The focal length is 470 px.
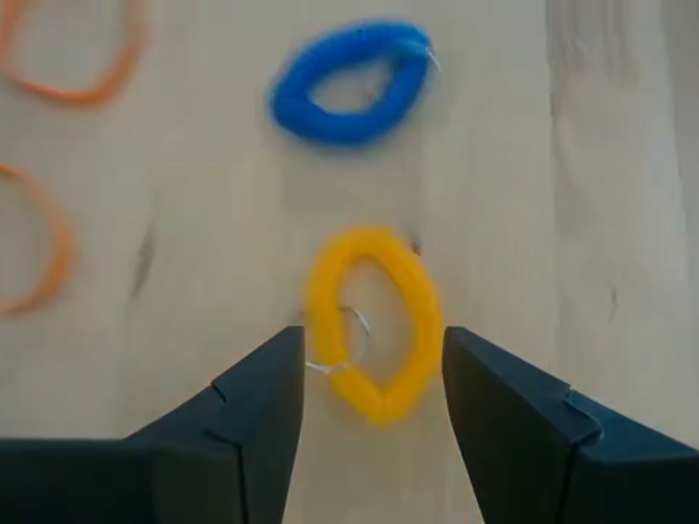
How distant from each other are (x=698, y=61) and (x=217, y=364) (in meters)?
0.213

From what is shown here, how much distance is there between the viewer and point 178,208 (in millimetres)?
153

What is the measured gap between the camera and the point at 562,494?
0.062 meters

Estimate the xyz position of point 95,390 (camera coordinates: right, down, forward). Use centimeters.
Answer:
(-7.7, 3.9, 13.9)

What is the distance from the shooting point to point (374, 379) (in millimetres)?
148

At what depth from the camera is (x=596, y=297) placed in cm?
16.3

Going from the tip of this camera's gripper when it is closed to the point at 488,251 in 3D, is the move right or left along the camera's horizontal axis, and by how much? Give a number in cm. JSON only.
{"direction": "right", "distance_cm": 4.2}

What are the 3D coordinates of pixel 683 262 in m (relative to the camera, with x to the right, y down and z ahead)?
(0.118, 0.000, 0.170)

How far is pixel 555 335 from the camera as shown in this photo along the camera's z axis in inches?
6.25

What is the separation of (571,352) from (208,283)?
121mm

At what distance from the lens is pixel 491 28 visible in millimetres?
182

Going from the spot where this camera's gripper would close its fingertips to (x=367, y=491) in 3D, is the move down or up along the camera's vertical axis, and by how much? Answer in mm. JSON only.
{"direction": "down", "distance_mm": 49}

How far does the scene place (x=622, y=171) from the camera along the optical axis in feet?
0.574

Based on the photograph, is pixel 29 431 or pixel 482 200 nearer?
pixel 29 431

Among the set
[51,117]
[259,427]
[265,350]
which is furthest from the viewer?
[51,117]

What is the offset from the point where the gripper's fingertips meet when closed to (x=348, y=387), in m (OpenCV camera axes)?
(-0.006, 0.018, 0.034)

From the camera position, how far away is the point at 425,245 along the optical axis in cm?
16.0

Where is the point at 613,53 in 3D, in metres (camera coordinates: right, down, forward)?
(0.102, -0.081, 0.186)

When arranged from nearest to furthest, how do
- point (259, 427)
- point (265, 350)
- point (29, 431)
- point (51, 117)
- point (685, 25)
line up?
1. point (259, 427)
2. point (265, 350)
3. point (29, 431)
4. point (51, 117)
5. point (685, 25)

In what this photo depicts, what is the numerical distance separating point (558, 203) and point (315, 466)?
121 mm

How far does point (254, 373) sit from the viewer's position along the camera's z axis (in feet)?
0.258

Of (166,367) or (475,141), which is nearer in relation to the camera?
(166,367)

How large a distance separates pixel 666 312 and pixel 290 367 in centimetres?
14.5

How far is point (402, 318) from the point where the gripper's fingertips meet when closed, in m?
0.045

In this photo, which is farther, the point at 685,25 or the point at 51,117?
the point at 685,25

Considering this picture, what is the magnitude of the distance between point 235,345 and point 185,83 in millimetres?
93

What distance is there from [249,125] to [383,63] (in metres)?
0.054
